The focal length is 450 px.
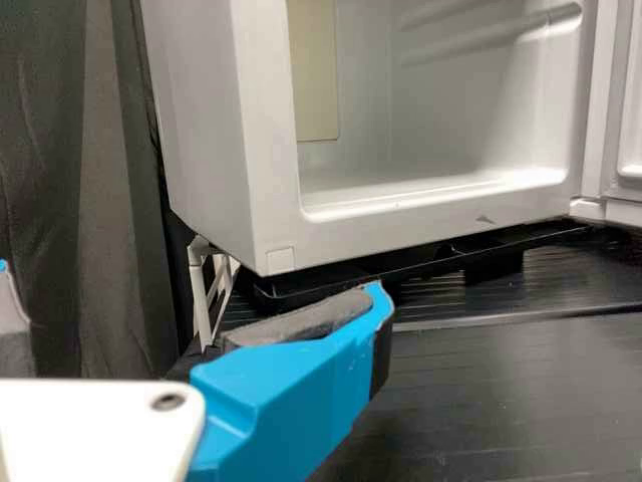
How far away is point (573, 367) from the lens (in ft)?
0.805

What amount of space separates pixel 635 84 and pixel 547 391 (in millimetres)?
280

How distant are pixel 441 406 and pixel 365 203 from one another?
6.41 inches

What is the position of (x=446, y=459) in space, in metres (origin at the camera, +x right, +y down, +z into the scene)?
(0.053, 0.090, 0.184)

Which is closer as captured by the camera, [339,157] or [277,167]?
[277,167]

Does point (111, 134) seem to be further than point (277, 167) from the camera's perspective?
Yes

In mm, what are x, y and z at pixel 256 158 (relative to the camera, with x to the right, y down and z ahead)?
(-37, -49, 276)

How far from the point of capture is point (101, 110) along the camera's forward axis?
27.71 inches

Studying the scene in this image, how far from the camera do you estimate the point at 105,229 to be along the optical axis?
2.439 ft

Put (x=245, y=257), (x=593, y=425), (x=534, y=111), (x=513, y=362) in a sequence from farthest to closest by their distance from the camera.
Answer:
1. (x=534, y=111)
2. (x=245, y=257)
3. (x=513, y=362)
4. (x=593, y=425)

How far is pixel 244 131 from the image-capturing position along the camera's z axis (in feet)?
0.887

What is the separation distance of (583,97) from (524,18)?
100mm

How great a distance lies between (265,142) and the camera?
0.276 meters

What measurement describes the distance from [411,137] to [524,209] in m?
0.249

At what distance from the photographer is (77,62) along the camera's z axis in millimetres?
690

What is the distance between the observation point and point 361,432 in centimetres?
20.3

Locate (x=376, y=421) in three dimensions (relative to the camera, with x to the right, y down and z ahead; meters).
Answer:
(0.028, 0.085, 0.210)

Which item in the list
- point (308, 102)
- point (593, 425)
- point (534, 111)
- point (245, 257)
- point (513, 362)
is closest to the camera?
point (593, 425)

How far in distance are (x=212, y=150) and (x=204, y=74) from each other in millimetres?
52

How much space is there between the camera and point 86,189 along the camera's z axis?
731mm

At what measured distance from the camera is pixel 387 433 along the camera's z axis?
0.662 feet

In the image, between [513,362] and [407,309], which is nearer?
[513,362]

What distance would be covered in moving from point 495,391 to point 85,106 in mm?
712
